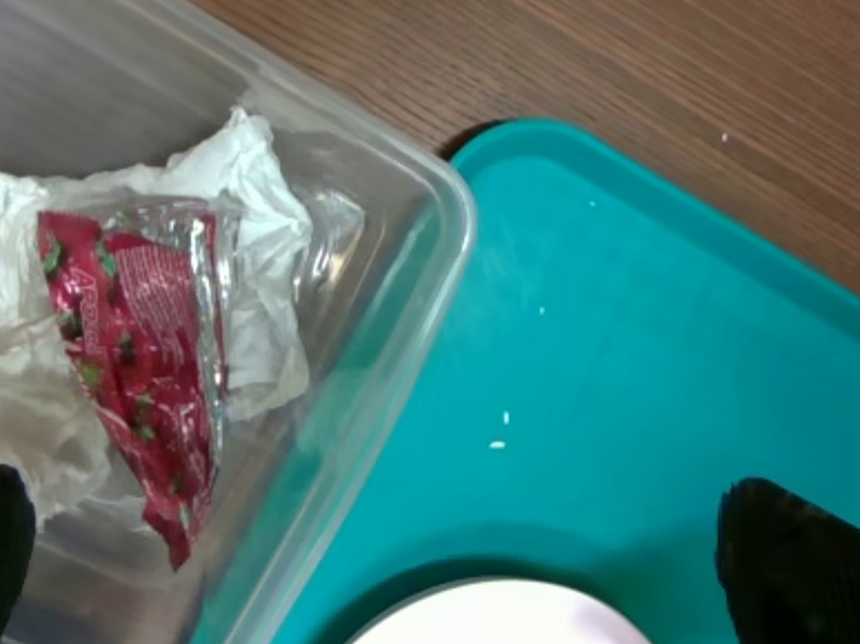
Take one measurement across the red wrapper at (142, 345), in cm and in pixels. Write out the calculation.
Actual size ≈ 12.3 cm
Edges: (128, 210), (163, 539)
Size in pixels = √((163 - 128)² + (539 - 210)²) = 331 px
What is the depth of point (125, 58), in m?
0.285
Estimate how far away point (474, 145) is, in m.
0.305
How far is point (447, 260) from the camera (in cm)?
20.9
